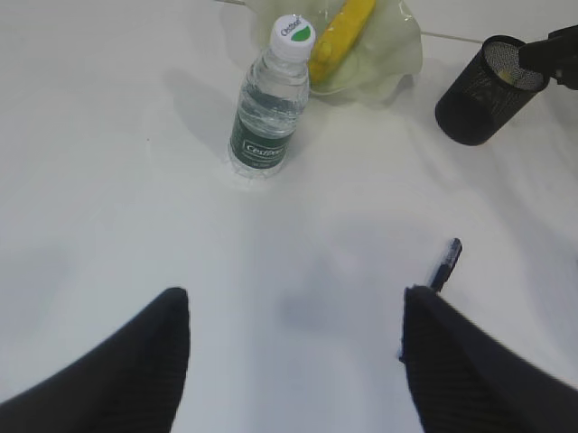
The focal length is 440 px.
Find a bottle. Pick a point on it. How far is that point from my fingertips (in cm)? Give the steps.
Where the fingertips would meet: at (297, 318), depth ≈ 12.0 cm
Bottle: at (274, 96), depth ≈ 36.0 cm
Forward = object depth − fingertip depth = 36.0 − 12.0 = 24.0 cm
Right of the fingertips ≈ -1.5 cm
Down from the fingertips ≈ -11.7 cm
Total distance = √(forward² + right² + down²) = √(24.0² + (-1.5)² + (-11.7)²) = 26.7 cm
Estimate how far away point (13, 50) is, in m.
0.461
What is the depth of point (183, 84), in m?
0.492
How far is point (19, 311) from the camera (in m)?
0.357
